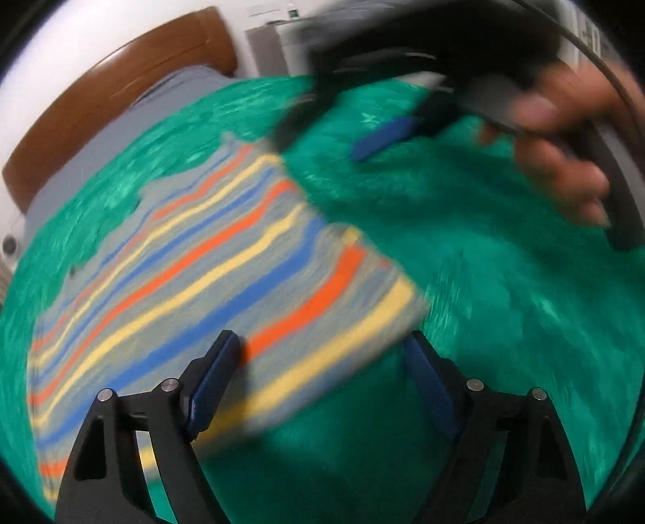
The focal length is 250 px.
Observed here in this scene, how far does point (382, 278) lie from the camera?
123 mm

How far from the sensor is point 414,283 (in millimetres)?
123

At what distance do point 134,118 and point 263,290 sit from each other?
135.7 cm

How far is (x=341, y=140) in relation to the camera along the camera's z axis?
0.743ft

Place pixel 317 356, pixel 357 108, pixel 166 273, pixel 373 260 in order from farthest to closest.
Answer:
pixel 357 108, pixel 166 273, pixel 373 260, pixel 317 356

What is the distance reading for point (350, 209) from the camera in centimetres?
16.5

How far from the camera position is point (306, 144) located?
0.23 metres

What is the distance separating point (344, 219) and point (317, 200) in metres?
0.03

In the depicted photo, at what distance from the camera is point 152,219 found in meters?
0.20

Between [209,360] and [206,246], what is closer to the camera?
[209,360]

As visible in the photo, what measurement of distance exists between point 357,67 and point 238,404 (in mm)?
168

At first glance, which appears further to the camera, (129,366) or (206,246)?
(206,246)

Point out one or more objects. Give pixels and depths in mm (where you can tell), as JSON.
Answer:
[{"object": "grey sheet", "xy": [133, 133], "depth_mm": 755}, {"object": "brown wooden headboard", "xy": [113, 93]}, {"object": "small striped garment", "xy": [202, 262], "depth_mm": 155}, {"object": "green bedspread", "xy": [464, 282], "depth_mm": 117}]

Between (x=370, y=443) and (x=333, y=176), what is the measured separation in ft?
0.60

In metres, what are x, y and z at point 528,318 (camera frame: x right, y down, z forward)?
(0.110, 0.027, 0.095)

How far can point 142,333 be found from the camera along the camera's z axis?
130 millimetres

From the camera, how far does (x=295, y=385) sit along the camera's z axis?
0.10m

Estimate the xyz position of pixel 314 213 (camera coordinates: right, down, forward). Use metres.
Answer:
(-0.003, -0.035, 0.158)
